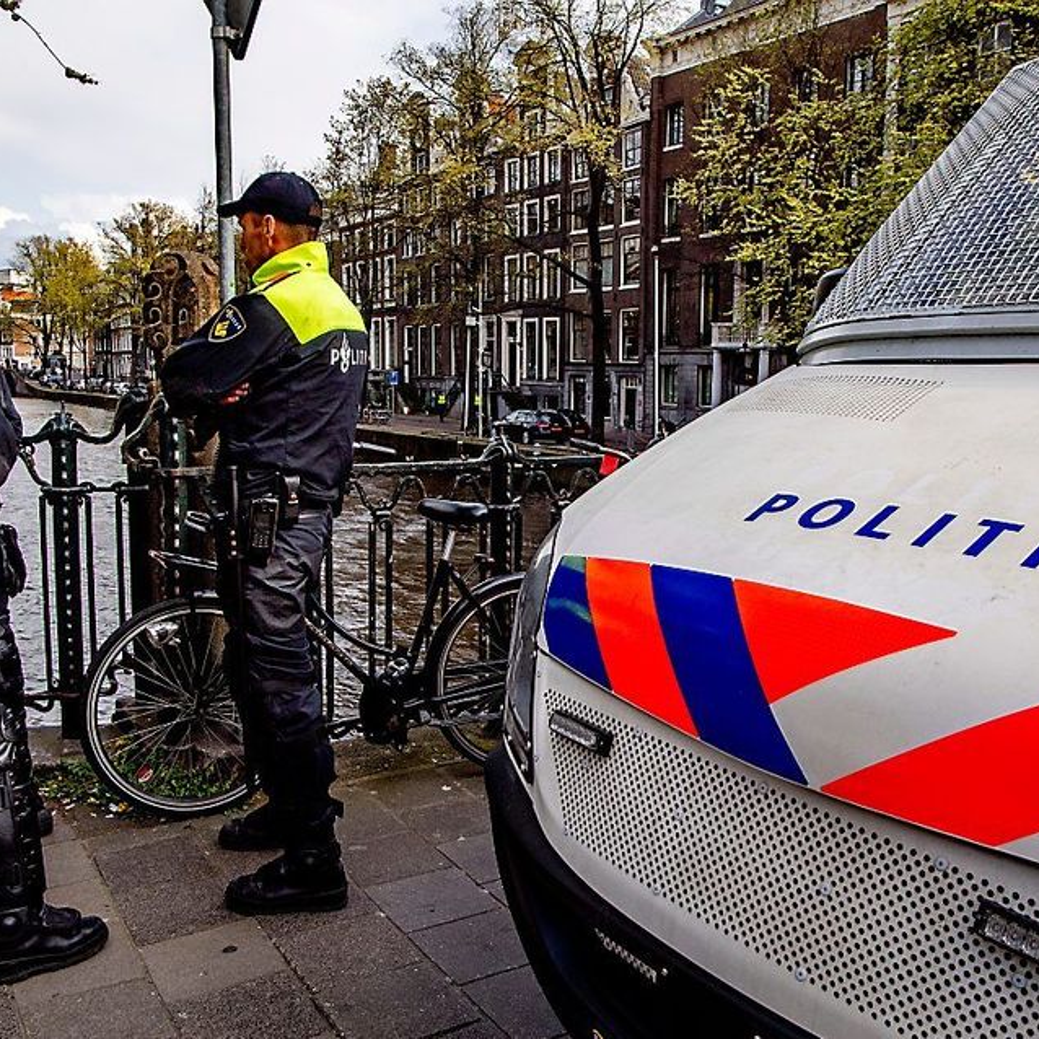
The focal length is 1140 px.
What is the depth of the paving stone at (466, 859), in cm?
377.9
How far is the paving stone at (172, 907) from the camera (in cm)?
335.7
